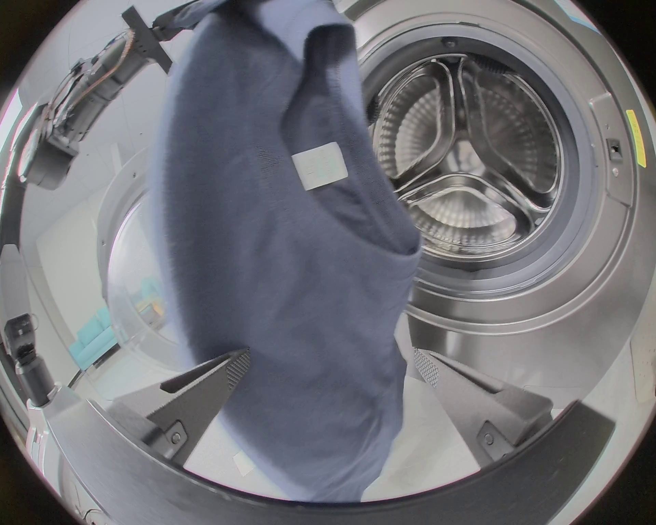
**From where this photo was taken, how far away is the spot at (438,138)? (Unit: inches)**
12.7

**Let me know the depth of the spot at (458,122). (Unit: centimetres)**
27.7

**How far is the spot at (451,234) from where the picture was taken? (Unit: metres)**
0.438

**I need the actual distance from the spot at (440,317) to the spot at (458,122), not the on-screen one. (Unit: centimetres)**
41.4

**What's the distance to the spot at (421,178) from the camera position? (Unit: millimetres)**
416

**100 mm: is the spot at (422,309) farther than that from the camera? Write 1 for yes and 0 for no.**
1

